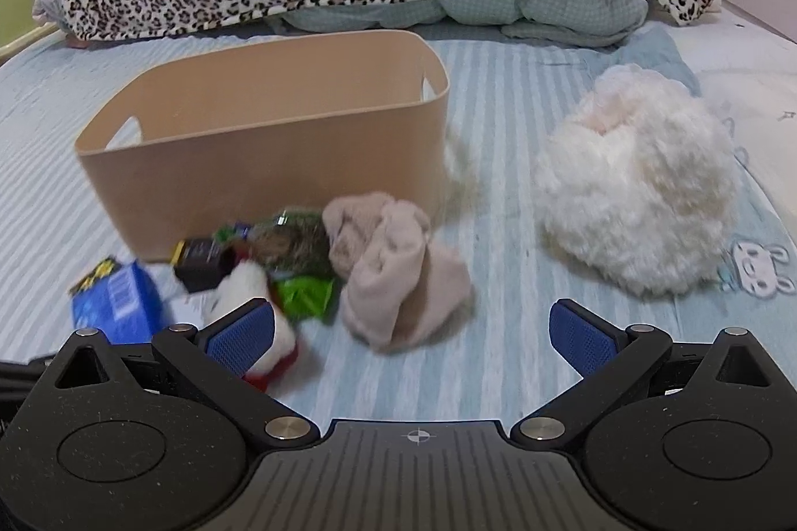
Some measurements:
<question>what is distance between the fluffy white plush located at (636, 176) and the beige cloth located at (408, 281)</question>
<answer>0.170 m.</answer>
<question>I'm curious how wide the beige cloth located at (408, 281) is.</question>
<answer>0.072 m.</answer>
<question>Work out how far the fluffy white plush located at (636, 176) is from the camera's viewpoint.</question>
<answer>0.270 m.</answer>
